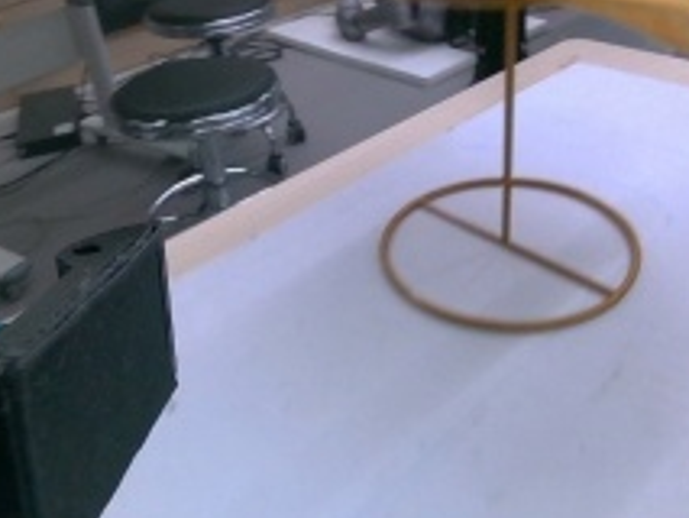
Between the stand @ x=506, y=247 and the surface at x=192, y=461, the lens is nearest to the surface at x=192, y=461.
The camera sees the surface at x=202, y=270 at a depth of 45.0 cm.
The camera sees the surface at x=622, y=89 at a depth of 61.3 cm.
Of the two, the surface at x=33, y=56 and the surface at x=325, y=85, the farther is the surface at x=325, y=85.
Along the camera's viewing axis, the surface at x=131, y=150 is 207.0 cm out.
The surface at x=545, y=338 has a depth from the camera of 36.8 cm.
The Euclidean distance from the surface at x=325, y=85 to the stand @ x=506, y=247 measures 199.2 cm.
